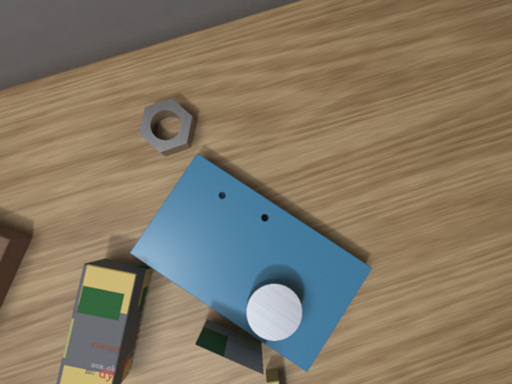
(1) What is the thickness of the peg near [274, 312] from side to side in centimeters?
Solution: 3.9 centimeters
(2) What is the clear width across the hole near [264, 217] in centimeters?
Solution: 0.6 centimeters
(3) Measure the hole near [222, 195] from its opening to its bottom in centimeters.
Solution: 1.0 centimeters
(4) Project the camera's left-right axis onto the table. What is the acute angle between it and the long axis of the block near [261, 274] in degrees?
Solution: 33°
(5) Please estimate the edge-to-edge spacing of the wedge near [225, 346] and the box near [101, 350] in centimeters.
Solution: 4.8 centimeters
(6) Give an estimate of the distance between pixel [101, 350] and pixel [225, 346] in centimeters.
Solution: 8.7 centimeters
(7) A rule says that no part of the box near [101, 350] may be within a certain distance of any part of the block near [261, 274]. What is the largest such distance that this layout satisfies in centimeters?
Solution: 0.4 centimeters
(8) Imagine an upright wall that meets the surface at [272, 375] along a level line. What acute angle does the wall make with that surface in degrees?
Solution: 0°
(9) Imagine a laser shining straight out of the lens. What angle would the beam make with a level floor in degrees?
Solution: 86°
